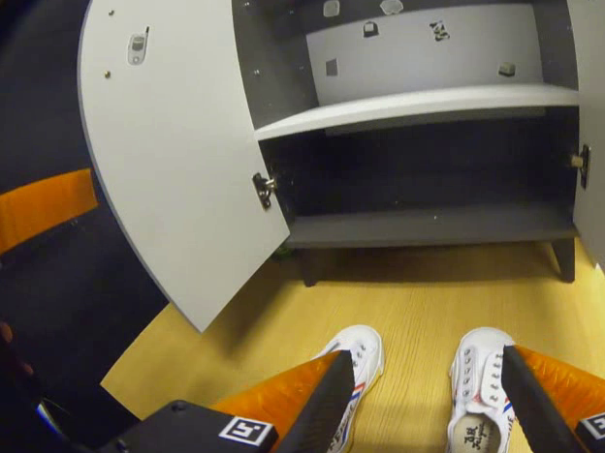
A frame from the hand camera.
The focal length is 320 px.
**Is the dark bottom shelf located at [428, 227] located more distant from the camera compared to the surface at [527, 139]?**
no

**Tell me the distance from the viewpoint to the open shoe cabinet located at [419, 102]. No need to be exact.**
approx. 34 cm

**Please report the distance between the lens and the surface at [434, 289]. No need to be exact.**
approx. 49 cm

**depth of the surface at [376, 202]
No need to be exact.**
approx. 56 cm

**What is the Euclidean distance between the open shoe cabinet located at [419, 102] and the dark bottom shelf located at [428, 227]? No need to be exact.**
approx. 21 cm

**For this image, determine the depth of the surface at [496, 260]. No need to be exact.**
approx. 49 cm

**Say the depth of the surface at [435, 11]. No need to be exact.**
approx. 44 cm

